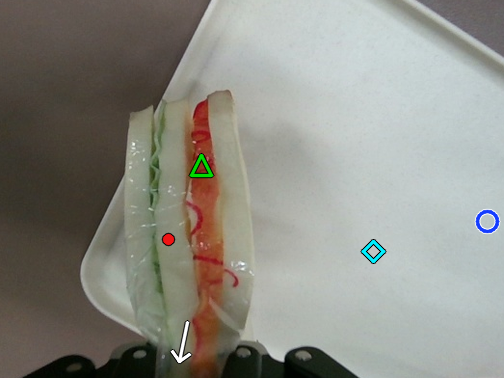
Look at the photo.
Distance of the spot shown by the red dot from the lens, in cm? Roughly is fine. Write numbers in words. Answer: Twelve centimetres.
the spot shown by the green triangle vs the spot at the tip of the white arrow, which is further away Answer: The spot shown by the green triangle.
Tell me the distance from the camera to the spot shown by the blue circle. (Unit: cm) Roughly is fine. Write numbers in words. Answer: Twenty-three centimetres.
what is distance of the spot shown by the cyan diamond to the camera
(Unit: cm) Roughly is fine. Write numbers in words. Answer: Twenty-four centimetres.
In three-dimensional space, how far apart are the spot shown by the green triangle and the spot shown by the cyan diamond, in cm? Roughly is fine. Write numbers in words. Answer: Fifteen centimetres.
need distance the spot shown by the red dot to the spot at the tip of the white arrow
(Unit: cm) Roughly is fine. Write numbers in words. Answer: Four centimetres.
